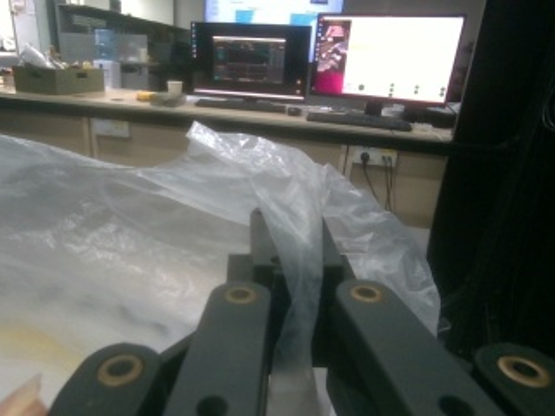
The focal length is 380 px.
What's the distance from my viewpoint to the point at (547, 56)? 41.9 inches
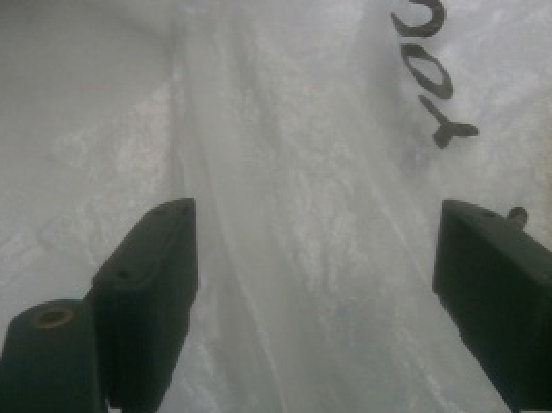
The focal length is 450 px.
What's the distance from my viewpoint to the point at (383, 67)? 6.8 inches
